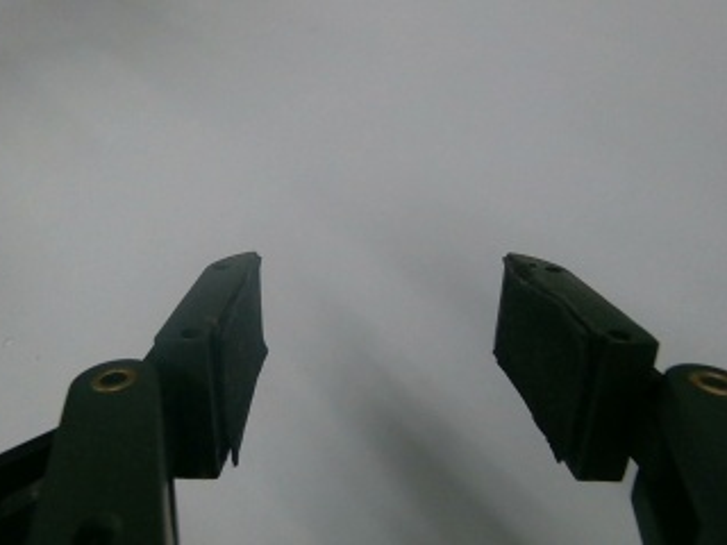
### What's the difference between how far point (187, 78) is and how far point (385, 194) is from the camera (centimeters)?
Point (187, 78) is farther by 6.1 cm.

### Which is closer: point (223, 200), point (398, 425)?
Closer: point (398, 425)

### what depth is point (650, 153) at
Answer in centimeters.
Maybe 17.4 cm.

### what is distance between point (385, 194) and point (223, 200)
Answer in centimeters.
It comes to 6.4 cm.

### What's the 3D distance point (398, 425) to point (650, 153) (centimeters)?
Close to 12.8 cm.

